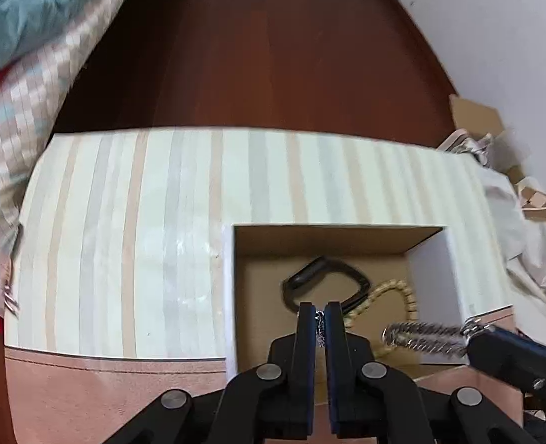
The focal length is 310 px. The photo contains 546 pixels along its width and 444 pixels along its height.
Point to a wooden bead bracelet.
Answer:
[405, 293]

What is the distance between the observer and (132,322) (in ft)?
0.77

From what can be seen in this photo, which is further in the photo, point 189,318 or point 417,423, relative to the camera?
point 189,318

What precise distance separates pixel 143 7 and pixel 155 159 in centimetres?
131.9

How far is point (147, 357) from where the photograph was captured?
0.740 feet

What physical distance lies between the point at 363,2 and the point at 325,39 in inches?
23.45

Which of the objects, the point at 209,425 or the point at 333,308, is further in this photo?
the point at 333,308

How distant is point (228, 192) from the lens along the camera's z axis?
0.29m

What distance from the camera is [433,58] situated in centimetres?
111.2

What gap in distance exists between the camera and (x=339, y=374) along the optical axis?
0.08 m

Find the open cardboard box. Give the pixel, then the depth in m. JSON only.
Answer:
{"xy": [232, 290], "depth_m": 0.187}

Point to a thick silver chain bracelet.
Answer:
[424, 336]

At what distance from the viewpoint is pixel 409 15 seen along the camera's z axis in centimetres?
123.7

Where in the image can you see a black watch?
(329, 278)

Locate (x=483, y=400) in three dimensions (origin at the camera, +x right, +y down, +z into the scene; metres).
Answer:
(0.051, 0.046, 0.054)

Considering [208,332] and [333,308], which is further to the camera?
[208,332]

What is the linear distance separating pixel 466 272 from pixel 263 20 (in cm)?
127.2

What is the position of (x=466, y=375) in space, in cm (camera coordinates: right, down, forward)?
(19.9, 16.3, 24.6)

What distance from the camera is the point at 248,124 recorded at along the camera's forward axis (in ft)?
2.89

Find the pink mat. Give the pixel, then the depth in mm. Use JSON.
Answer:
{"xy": [115, 416], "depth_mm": 199}

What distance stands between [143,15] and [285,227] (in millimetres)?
1388

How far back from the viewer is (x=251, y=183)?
0.982 ft
